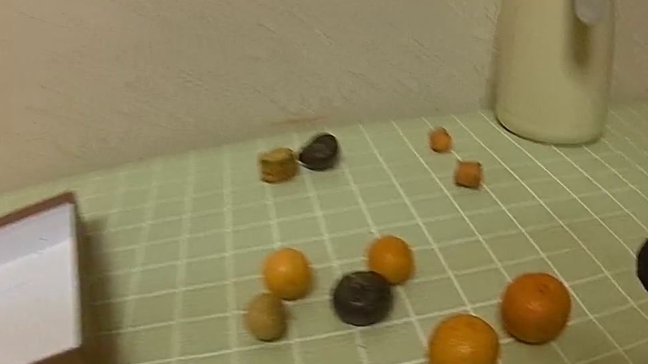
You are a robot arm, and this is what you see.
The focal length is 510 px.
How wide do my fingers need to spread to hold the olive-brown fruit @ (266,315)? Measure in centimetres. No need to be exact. Around 3 cm, I'd say.
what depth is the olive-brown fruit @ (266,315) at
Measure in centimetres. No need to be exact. The olive-brown fruit @ (266,315) sits about 29 cm away.
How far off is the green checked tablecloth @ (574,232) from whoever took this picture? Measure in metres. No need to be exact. About 0.37 m from the camera.
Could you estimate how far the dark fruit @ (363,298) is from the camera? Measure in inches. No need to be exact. Around 12 in.
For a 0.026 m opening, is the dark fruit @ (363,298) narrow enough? No.
